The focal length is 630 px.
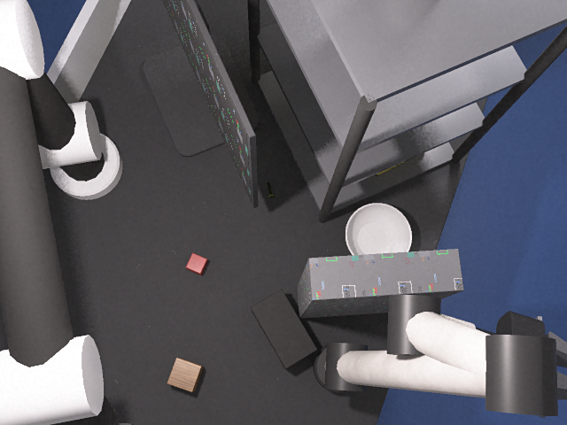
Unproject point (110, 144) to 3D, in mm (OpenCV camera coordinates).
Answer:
(-316, -124, 1163)

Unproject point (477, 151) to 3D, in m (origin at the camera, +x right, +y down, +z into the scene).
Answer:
(0.573, -0.180, 1.870)

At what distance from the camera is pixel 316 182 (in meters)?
1.18

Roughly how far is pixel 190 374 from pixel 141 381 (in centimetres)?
9.9

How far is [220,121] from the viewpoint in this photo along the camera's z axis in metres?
1.01

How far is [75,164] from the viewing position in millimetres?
1059

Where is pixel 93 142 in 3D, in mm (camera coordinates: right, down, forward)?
(-301, -110, 1010)

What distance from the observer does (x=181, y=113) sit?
120.9 centimetres

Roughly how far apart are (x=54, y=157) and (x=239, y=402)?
0.51 metres

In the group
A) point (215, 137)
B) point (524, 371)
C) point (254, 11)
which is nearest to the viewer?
point (524, 371)

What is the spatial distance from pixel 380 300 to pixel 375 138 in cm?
23.2

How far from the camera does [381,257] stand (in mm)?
847

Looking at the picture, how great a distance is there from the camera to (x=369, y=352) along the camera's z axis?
88.6 cm

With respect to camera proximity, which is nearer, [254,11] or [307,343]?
[254,11]

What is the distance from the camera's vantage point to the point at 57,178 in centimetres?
114.5

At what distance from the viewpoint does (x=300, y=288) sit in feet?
3.43

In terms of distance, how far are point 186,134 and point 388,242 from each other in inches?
16.88

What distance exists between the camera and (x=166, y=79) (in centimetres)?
122.5

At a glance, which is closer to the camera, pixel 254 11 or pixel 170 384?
pixel 254 11

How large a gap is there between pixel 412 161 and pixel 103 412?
27.36 inches

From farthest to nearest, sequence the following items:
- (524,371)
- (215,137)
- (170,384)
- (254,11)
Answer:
(215,137), (170,384), (254,11), (524,371)

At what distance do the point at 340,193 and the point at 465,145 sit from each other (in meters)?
0.24
